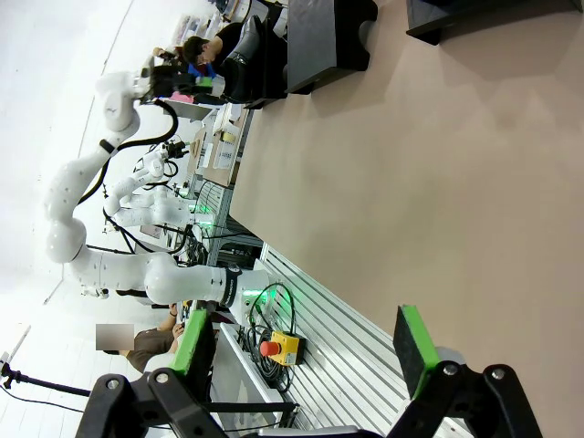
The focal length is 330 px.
Which has the lower depth value, the point at <332, 152> or the table seen at <411, 182>? table seen at <411, 182>
Checking: how far is the point at <394, 208> from my camera right now? (Unit: cm) Just the number. 41.2
How far from the camera would you say the point at <556, 265> is? (Unit: cm) Just the number. 20.6
Which sits in front relative to the camera, the point at <265, 395> or the point at <516, 345>? point at <516, 345>
Could you estimate how far the point at <379, 367> is from the camera? (Unit: cm) Just the number. 55.4
